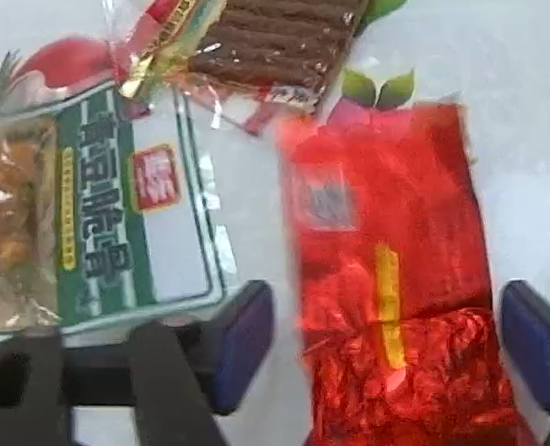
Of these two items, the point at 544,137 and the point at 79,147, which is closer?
the point at 544,137

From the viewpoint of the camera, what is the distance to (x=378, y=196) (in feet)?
0.49

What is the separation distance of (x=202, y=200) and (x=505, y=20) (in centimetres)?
12.3

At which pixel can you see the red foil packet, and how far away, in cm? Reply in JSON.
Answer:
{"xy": [386, 206], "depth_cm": 14.7}

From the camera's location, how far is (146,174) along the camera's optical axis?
0.705 feet

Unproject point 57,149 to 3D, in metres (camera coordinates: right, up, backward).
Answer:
(-0.084, 0.026, -0.229)

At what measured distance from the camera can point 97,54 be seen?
9.55 inches

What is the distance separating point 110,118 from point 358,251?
12.5 cm

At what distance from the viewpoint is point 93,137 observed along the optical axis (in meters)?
0.23

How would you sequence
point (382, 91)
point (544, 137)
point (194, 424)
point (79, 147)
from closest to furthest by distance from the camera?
1. point (194, 424)
2. point (544, 137)
3. point (382, 91)
4. point (79, 147)

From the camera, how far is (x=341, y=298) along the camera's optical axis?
0.462 ft

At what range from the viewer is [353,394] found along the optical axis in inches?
5.20

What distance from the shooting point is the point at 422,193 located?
0.481ft

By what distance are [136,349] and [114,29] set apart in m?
0.19

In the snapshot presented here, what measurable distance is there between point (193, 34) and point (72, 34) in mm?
62

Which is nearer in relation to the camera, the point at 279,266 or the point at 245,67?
the point at 279,266

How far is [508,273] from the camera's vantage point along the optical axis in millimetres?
172

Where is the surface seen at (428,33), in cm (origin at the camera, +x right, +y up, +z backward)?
(5.3, 6.7, -20.8)
